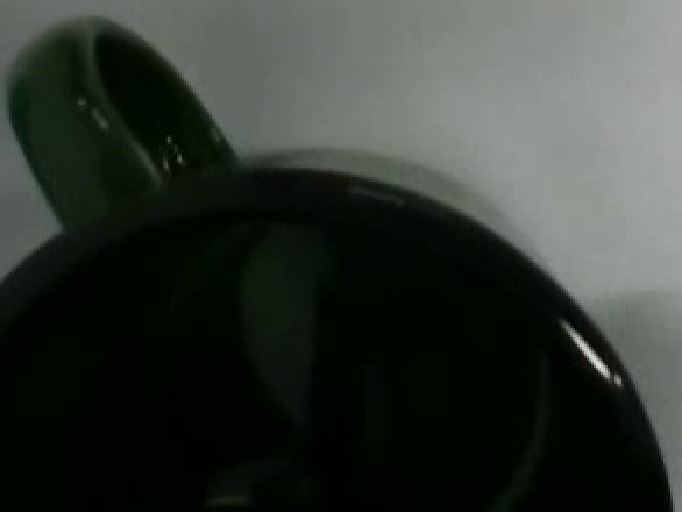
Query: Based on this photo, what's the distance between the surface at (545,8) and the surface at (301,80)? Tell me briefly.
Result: approx 4.3 cm
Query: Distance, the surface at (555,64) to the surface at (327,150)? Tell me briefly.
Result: Roughly 4.2 cm.
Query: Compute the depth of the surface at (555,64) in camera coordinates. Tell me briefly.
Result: Estimated at 23.9 cm.
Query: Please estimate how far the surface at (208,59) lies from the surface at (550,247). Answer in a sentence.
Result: My estimate is 6.8 cm.
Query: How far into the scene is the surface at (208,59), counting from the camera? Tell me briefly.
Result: About 24.3 cm.
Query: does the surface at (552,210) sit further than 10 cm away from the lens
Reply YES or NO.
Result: YES.
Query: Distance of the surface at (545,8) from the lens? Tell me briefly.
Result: Maybe 23.7 cm.
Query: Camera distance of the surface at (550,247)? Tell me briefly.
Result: Somewhere near 24.6 cm.
